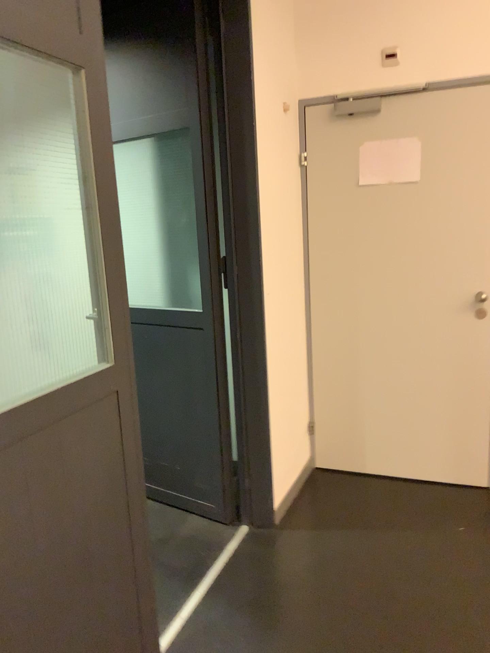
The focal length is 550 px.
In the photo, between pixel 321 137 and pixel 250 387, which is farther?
pixel 321 137

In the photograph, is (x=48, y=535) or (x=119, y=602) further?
(x=119, y=602)

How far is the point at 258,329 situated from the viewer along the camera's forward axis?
8.03ft

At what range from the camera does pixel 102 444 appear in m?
1.56

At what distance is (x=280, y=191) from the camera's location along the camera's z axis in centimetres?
269

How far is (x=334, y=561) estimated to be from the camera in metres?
2.29

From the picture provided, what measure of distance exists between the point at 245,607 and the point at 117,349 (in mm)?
1129

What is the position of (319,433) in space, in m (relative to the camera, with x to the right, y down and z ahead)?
(0.42, 0.63, 3.15)

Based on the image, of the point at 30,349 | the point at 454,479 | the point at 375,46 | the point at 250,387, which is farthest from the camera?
the point at 454,479

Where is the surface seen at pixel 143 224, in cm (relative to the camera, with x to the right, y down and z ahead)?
(-50, -49, 265)

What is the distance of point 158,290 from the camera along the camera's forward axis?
8.70ft

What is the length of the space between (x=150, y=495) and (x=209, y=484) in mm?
369

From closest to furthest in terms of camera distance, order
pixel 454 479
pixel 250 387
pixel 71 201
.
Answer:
1. pixel 71 201
2. pixel 250 387
3. pixel 454 479

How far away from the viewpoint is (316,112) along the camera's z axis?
281cm

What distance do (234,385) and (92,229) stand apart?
1.19 meters

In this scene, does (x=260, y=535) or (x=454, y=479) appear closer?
(x=260, y=535)

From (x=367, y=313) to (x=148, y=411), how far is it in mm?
1263

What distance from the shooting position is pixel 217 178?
235cm

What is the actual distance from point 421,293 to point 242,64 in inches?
55.3

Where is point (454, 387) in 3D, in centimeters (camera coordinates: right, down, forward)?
(108, 33, 282)

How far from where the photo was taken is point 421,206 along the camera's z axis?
272cm

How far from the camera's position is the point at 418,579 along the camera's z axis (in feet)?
7.07

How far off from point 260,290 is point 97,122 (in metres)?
1.13
